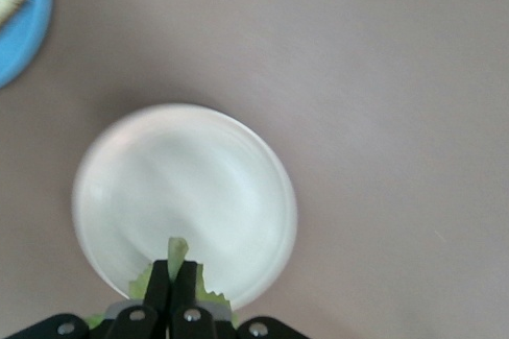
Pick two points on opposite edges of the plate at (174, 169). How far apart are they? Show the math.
Actual span ≈ 20.3 cm
Opposite edges: (74, 189), (296, 217)
Span in pixels = √((296 − 74)² + (217 − 189)²) = 224 px
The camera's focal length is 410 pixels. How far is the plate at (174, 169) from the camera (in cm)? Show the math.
Distance = focal length × actual span ÷ span in pixels = 410 × 20.3 ÷ 224 = 37.2 cm
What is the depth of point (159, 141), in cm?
36.9
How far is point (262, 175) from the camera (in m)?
0.365
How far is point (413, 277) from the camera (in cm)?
38.0
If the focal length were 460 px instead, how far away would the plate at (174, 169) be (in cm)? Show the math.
Distance = focal length × actual span ÷ span in pixels = 460 × 20.3 ÷ 224 = 41.7 cm
